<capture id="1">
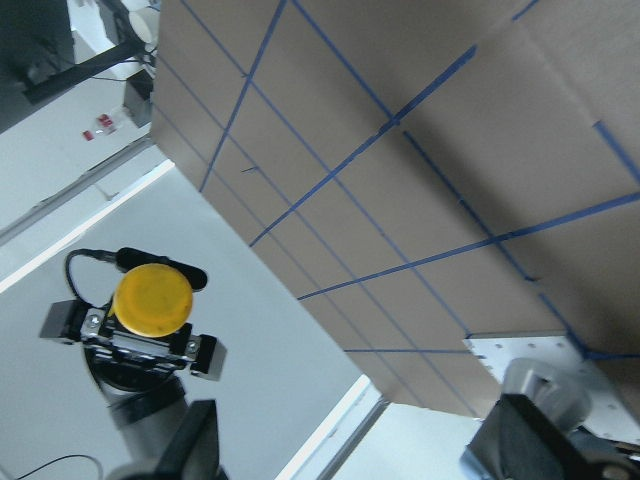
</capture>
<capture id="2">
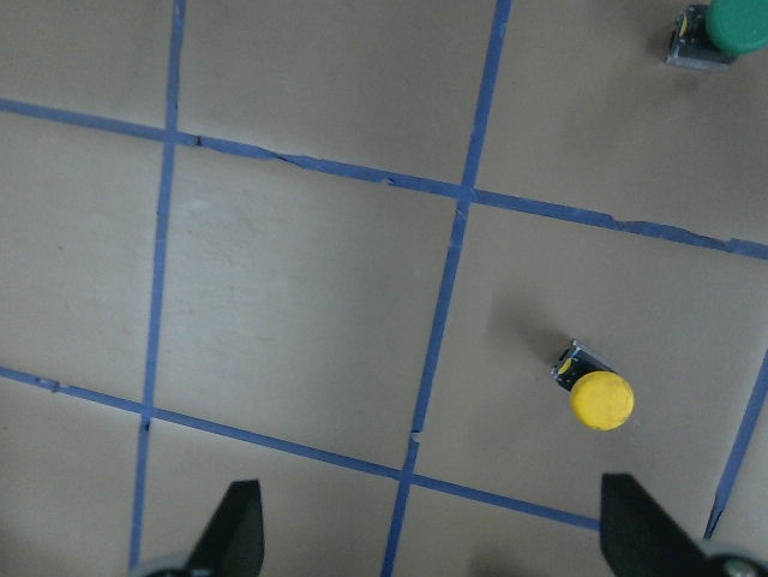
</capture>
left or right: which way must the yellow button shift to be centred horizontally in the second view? left
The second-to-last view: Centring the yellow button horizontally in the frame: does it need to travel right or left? right
